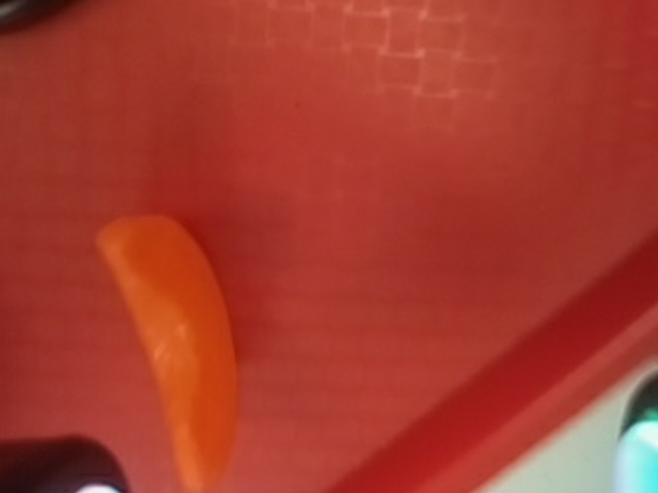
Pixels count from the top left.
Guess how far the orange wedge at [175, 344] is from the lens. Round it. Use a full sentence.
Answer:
Measured from the camera, the orange wedge at [175, 344] is 14 cm away.
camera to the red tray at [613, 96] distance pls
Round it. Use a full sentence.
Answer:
Measured from the camera, the red tray at [613, 96] is 15 cm away.
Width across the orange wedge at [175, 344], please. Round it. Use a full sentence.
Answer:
A gripper closing on the orange wedge at [175, 344] needs an opening of about 2 cm.
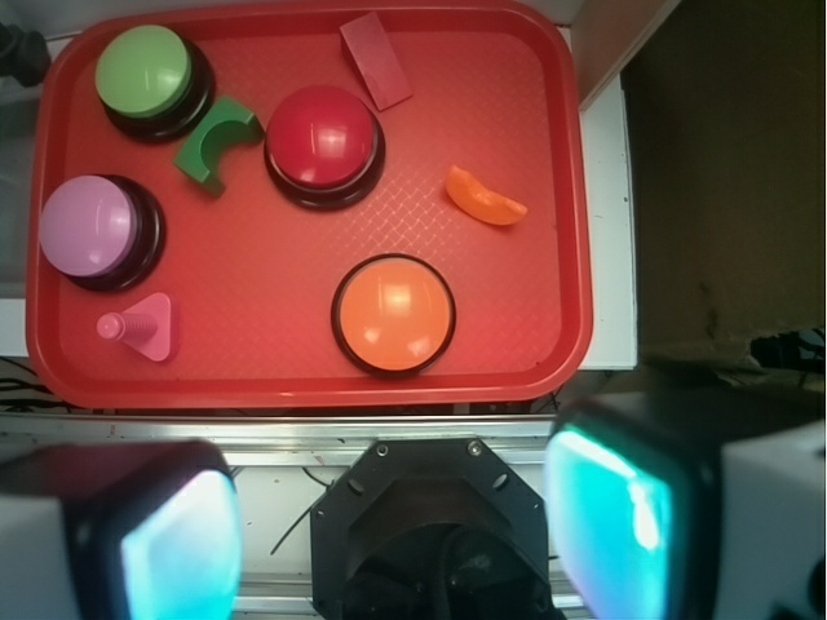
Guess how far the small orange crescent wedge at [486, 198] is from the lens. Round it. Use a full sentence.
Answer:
Measured from the camera, the small orange crescent wedge at [486, 198] is 30 cm away.
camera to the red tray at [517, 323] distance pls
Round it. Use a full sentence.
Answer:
Measured from the camera, the red tray at [517, 323] is 32 cm away.
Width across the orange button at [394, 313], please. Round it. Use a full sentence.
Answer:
A gripper closing on the orange button at [394, 313] needs an opening of about 8 cm.
